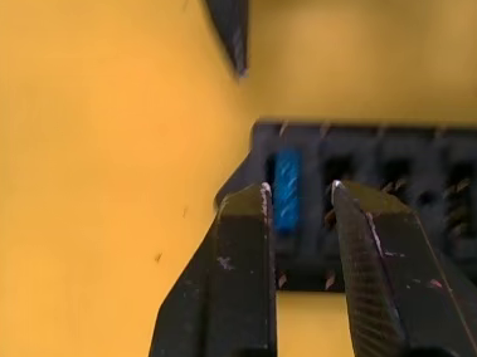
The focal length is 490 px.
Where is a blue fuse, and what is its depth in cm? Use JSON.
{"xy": [288, 159], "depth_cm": 13.3}
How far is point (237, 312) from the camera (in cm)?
6.1
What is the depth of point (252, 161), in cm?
13.4
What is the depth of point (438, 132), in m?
0.143
